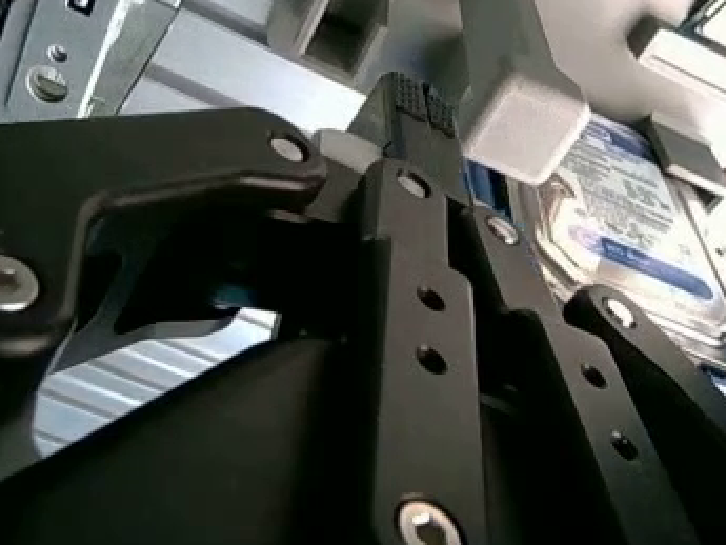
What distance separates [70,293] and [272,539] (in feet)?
0.092

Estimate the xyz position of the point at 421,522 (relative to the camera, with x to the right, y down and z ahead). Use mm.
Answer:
(5, 20, 68)

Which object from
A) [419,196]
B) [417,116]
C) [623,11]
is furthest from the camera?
[623,11]

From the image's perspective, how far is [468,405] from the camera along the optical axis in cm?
8.3

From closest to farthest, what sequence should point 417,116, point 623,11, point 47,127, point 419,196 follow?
point 47,127, point 419,196, point 417,116, point 623,11

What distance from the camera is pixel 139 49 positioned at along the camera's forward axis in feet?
1.013

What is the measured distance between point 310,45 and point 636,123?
157 millimetres

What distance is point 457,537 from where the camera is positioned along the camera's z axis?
0.069 metres

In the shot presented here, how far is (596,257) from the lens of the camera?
27.5 cm

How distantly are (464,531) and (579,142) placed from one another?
287mm

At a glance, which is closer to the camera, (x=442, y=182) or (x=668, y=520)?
(x=668, y=520)

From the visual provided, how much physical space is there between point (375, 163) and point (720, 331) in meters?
0.190

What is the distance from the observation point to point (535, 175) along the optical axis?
234 mm

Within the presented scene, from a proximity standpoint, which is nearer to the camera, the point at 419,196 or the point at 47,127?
the point at 47,127

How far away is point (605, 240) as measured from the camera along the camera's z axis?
285 millimetres

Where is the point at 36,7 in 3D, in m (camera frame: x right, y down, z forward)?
(-0.073, -0.059, 0.180)

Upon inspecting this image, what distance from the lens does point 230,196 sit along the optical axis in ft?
0.336

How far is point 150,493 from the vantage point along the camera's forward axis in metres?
0.067

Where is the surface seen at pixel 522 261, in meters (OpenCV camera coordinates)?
(0.023, -0.002, 0.122)

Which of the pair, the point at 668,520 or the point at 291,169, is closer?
the point at 668,520

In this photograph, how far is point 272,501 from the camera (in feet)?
0.236

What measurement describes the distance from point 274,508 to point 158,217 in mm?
39
